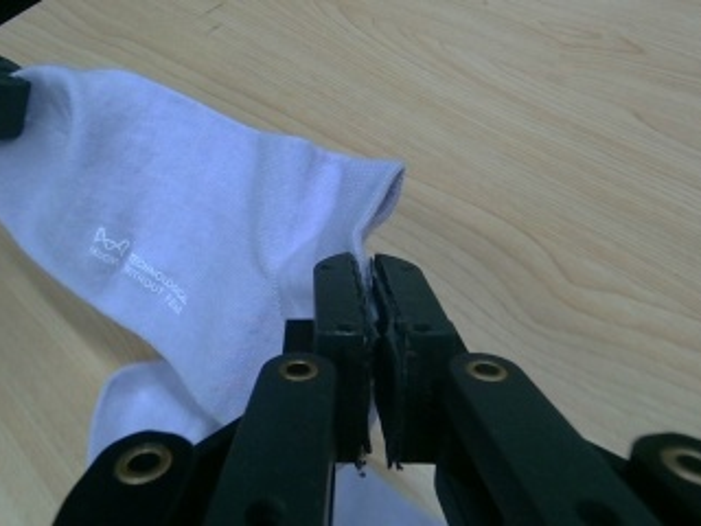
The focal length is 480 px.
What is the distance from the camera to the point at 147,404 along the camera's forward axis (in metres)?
0.19

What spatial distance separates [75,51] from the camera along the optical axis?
326 mm

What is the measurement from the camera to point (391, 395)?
0.266 feet

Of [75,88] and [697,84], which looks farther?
[697,84]

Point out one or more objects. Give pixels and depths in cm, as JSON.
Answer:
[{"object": "sock", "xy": [134, 268], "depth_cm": 15.7}]

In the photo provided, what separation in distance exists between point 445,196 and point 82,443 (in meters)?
0.19

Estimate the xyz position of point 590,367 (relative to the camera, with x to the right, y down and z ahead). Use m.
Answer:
(0.089, 0.039, 0.183)

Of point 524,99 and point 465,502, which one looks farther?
point 524,99

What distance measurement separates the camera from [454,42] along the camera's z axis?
0.955ft

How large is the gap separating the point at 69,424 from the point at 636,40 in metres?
0.35

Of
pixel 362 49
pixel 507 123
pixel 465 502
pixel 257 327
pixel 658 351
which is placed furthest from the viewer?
pixel 362 49

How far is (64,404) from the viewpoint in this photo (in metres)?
0.19

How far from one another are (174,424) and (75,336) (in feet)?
0.22

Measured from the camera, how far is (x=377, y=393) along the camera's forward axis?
8.9 centimetres

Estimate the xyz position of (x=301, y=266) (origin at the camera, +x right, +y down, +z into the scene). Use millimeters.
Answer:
(-13, 1, 120)

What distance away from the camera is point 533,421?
0.199 ft

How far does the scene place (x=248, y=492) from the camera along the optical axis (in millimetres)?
48

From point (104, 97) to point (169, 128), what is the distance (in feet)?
0.08
